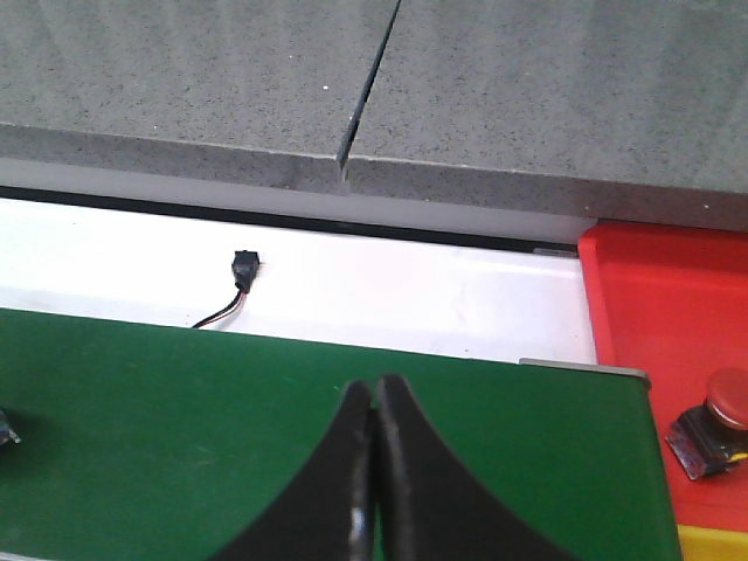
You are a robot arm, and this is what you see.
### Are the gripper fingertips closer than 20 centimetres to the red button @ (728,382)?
No.

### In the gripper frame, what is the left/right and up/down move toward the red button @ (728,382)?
Right 20.9 centimetres, down 11.5 centimetres.

